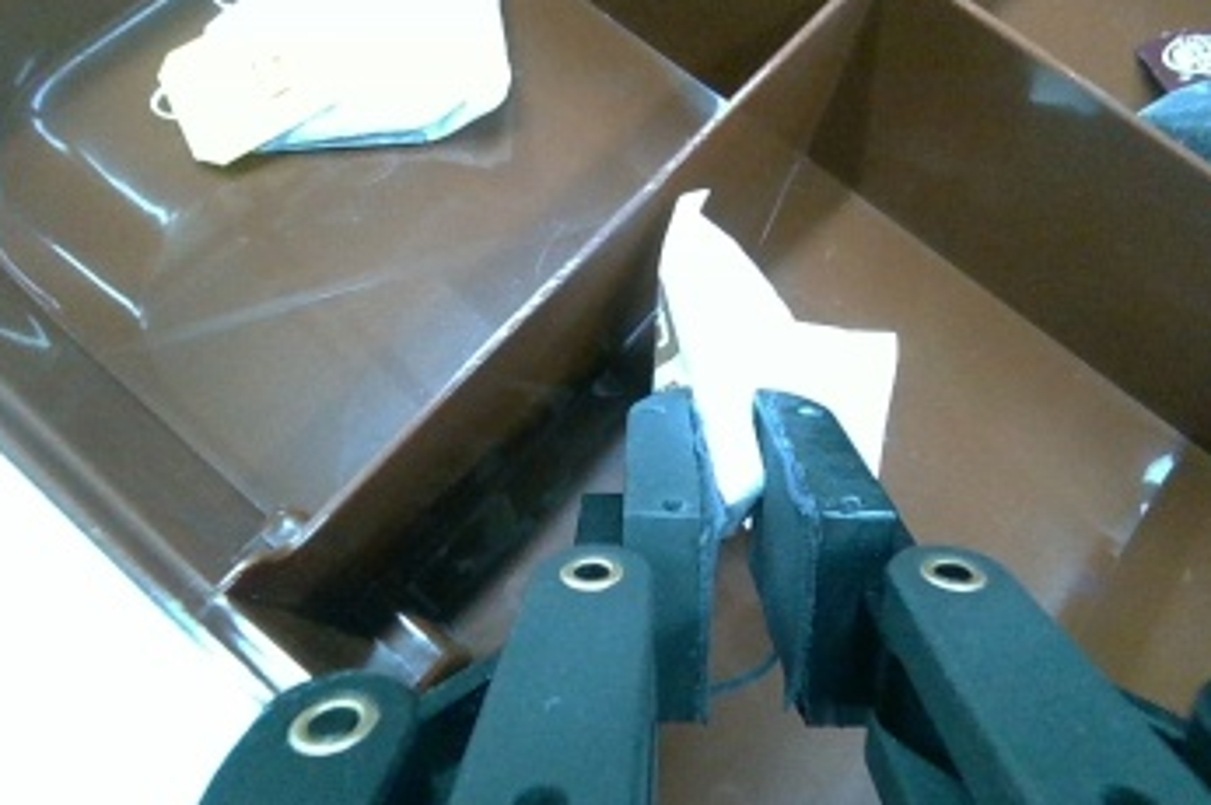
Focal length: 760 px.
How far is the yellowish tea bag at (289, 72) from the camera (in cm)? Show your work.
True size ≈ 6.5 cm
Endpoints: (160, 86), (505, 51)
Size in pixels = √((505 - 160)² + (86 - 51)²) = 347 px
Depth = focal length · true size / size in pixels = 760 · 6.5 / 347 = 14.2 cm
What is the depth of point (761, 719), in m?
0.124
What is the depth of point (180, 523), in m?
0.084
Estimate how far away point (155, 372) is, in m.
0.131
